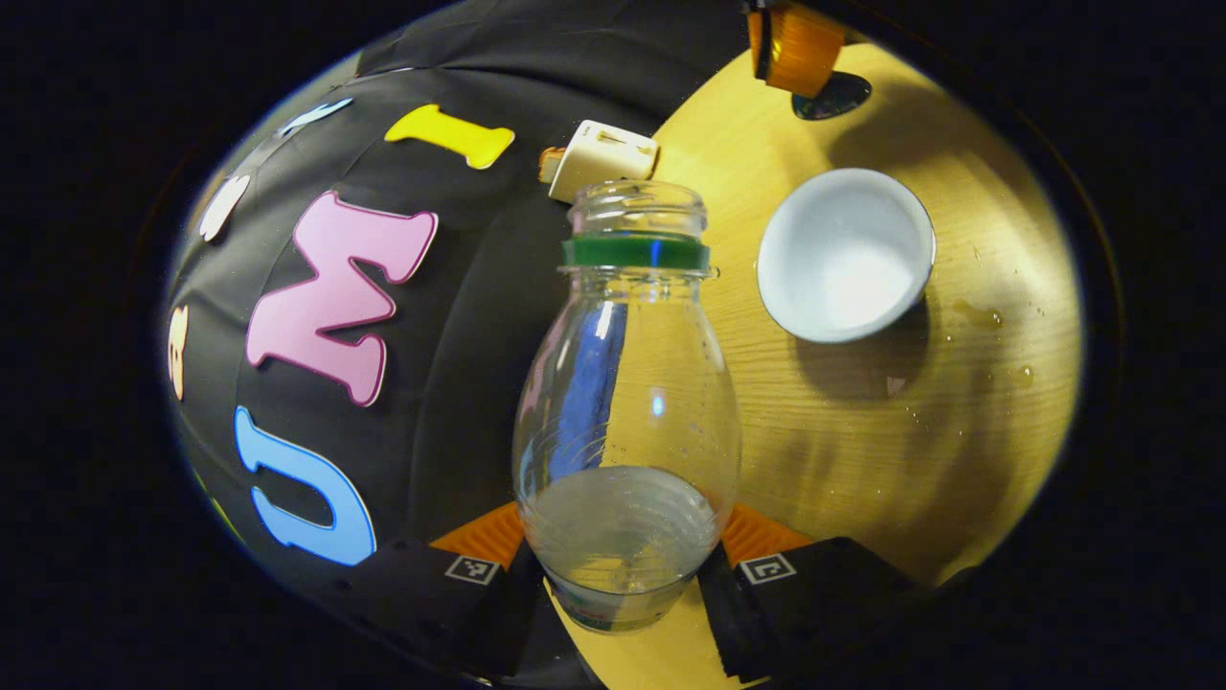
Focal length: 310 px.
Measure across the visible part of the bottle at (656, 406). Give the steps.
True span ~ 5.7 cm
Opposite edges: (519, 406), (737, 406)
Span in the image = 737 - 519 = 218 px
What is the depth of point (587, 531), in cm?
6.8
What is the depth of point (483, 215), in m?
0.470
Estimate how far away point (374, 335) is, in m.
0.375
